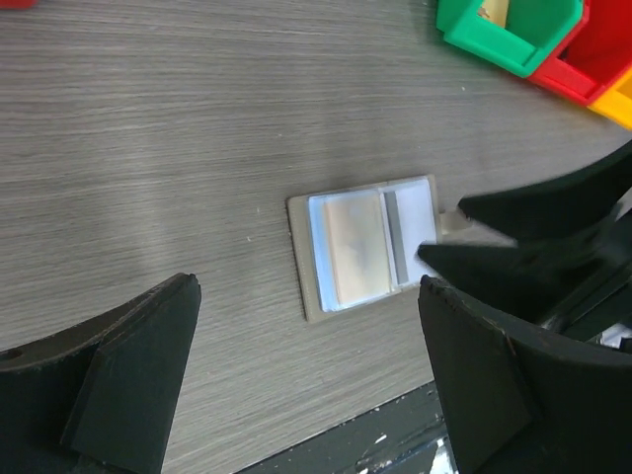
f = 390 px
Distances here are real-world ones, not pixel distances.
(1) Tell me the distance between point (232,159) and point (336,362). Roughly is fine. Tell me briefly.
Solution: roughly 0.19 meters
(2) Tell me how far into the scene point (251,280) sits, measured from the camera. Roughly is fine. Tell me briefly.
Solution: About 0.29 meters from the camera.
(3) Need depth of point (328,406) from the camera. Roughly is fine. Tell me briefly.
Solution: I'd say 0.33 meters.
(4) How far apart are point (234,130) and point (328,406) in real space, point to point? Roughly is fine. Tell me briefly.
Solution: The distance is about 0.24 meters.
(5) Let me know the depth of point (320,416). Roughly is fine. Tell me briefly.
Solution: It's about 0.33 meters away.
